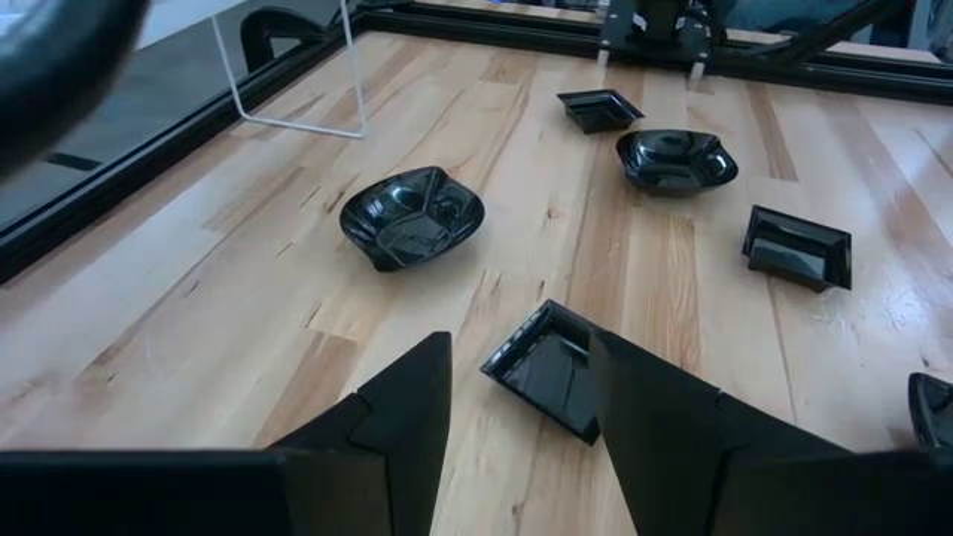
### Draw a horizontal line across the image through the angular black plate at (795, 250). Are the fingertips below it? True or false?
True.

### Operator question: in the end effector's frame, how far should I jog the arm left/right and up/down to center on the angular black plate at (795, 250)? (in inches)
Right by 7.8 inches / down by 1.6 inches.

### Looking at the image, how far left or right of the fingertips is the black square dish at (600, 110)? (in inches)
Right by 4.0 inches.

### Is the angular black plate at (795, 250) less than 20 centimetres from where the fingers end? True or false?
False.

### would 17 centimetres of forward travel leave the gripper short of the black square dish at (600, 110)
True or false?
True.

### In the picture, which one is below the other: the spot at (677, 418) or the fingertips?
The spot at (677, 418).

